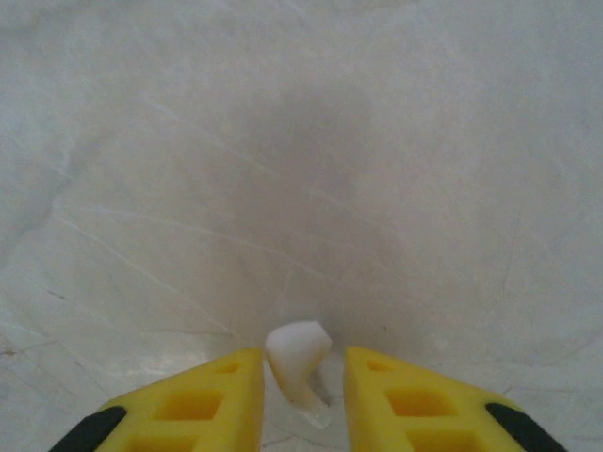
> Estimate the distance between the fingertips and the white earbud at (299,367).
0.3 centimetres
